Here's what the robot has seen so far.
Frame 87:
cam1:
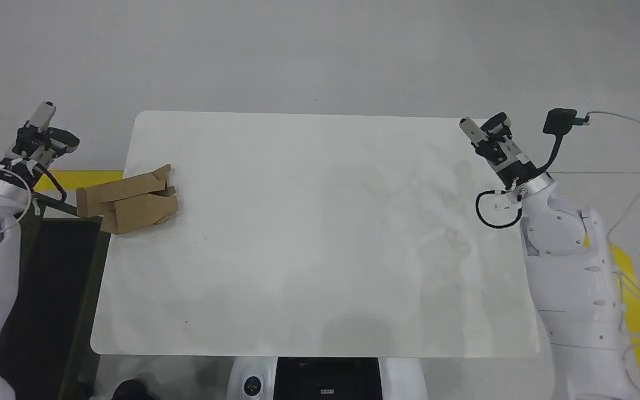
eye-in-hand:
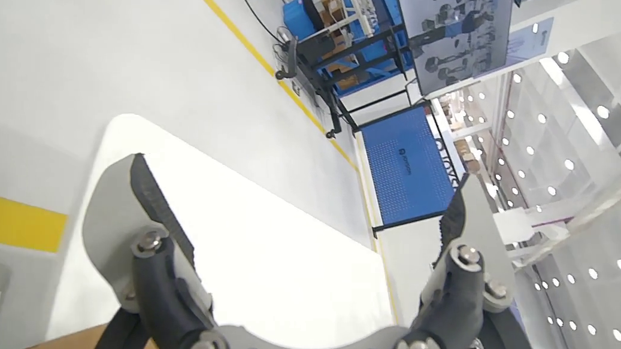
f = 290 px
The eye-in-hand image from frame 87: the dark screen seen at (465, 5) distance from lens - 2.07 m
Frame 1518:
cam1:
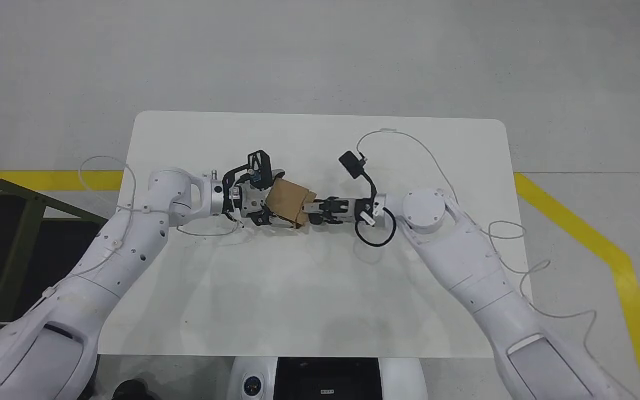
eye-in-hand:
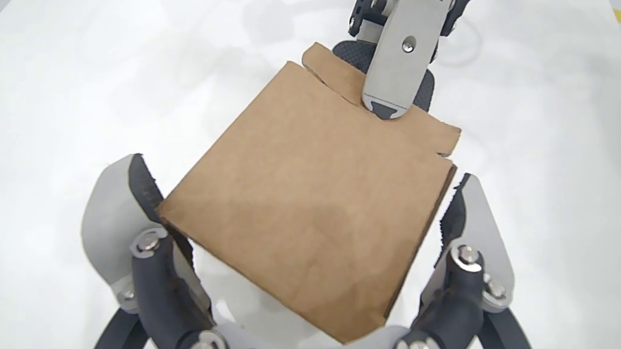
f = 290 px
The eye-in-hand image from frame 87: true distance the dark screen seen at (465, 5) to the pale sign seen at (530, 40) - 1.56 m
